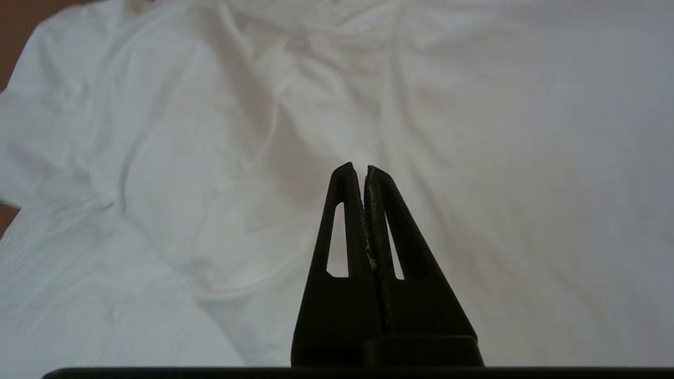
What depth would a depth sensor at the camera report for the spot at [79, 351], in metres?
0.552m
How far is the spot at [175, 353] to the spot at [20, 162], in metres?
0.558m
Calculate the distance from the spot at [79, 351] to the spot at [28, 362]. Measure in metres.
0.134m
